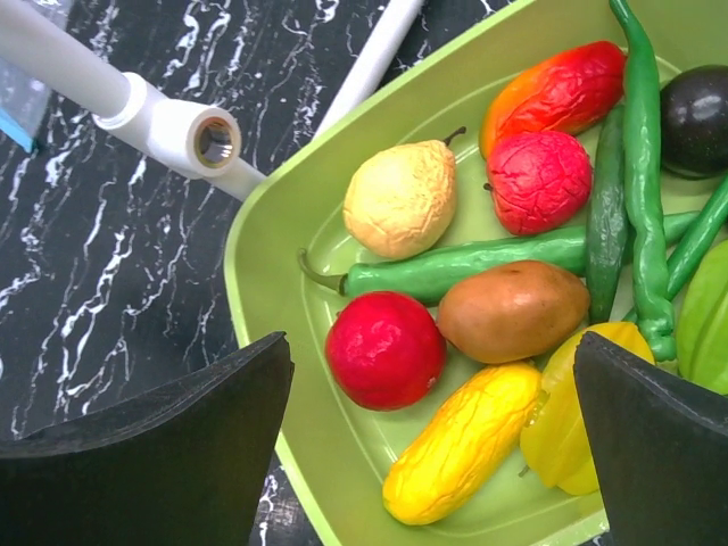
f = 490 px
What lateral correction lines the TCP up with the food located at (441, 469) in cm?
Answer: Right by 0.5 centimetres
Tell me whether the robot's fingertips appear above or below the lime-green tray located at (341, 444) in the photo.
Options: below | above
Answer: above
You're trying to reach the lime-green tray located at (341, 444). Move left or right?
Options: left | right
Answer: left
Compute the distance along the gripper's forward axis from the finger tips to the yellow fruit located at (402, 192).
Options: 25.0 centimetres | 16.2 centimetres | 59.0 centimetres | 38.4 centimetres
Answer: 16.2 centimetres
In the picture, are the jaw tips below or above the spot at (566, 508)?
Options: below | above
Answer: above
